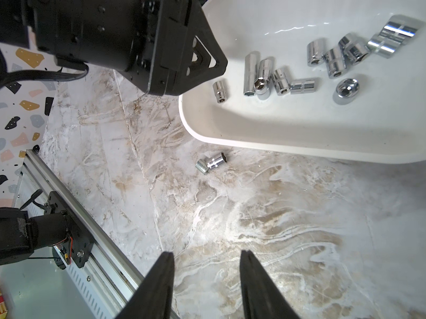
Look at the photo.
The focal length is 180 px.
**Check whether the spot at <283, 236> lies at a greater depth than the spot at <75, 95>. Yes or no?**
no

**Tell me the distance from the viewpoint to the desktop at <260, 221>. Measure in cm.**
23.2 cm

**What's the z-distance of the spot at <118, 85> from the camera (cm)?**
37.2 cm

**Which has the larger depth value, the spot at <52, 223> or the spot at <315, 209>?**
the spot at <52, 223>

